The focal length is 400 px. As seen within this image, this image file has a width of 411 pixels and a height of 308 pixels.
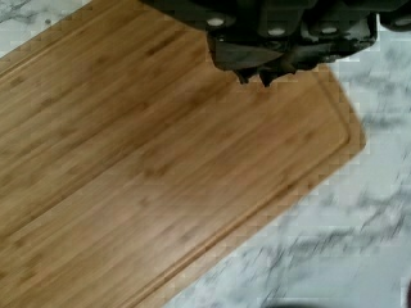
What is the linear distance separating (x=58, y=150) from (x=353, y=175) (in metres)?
0.304

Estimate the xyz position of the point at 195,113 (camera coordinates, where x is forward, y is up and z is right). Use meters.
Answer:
(0.405, 0.041, -0.010)

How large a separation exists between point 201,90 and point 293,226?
16.8 cm

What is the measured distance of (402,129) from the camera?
43.9cm

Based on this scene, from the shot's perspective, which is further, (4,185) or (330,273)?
(330,273)

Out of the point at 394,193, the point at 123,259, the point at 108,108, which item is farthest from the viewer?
the point at 394,193

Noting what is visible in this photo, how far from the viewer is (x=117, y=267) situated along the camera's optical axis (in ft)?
1.223

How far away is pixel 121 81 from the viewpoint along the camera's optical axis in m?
0.405

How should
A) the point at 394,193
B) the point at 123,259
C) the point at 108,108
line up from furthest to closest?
the point at 394,193 > the point at 108,108 > the point at 123,259

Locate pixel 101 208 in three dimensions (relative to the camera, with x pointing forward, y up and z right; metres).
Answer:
(0.380, -0.053, -0.100)

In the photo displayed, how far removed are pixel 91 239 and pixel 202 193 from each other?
0.115 m

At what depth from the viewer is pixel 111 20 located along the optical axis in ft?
1.365

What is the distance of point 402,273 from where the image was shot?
41.3 cm

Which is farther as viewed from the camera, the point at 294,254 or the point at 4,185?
the point at 294,254

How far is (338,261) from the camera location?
40.7cm

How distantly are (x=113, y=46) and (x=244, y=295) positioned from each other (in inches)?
11.23

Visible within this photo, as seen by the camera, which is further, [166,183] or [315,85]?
[315,85]

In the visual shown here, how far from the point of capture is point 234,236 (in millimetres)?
391

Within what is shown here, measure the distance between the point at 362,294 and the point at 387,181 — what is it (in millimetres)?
118

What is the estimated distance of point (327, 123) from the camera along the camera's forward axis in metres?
0.416

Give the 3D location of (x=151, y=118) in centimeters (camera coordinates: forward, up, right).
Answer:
(40.0, 3.6, -5.5)

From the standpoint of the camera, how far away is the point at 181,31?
42.0 cm

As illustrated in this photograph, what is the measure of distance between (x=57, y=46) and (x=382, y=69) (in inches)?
13.89
